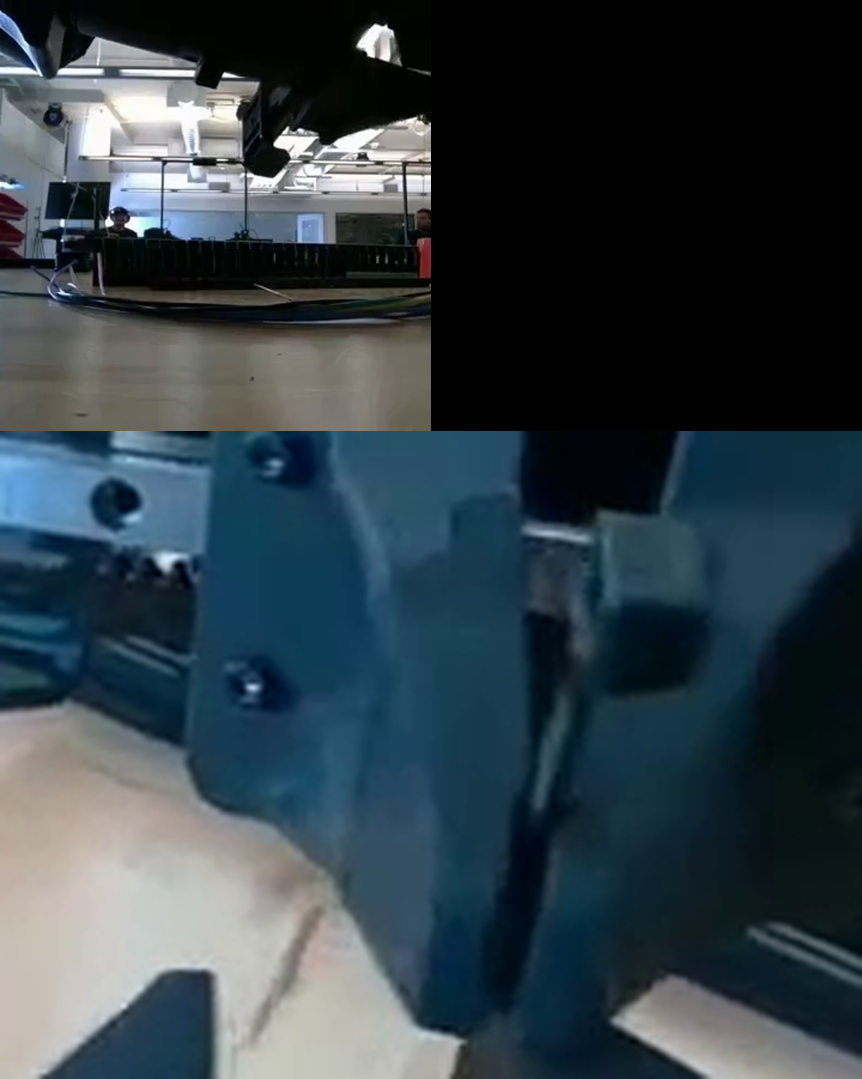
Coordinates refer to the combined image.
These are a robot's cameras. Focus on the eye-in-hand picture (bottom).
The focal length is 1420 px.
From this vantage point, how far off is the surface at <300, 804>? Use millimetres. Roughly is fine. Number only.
144

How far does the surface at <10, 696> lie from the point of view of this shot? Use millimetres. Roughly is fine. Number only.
178

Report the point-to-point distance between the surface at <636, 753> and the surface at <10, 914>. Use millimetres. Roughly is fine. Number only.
247

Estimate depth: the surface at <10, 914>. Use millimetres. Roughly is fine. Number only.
323

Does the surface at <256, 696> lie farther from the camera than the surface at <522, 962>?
Yep

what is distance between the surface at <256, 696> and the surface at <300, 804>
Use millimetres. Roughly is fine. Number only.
12

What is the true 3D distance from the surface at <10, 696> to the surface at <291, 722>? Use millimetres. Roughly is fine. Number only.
51

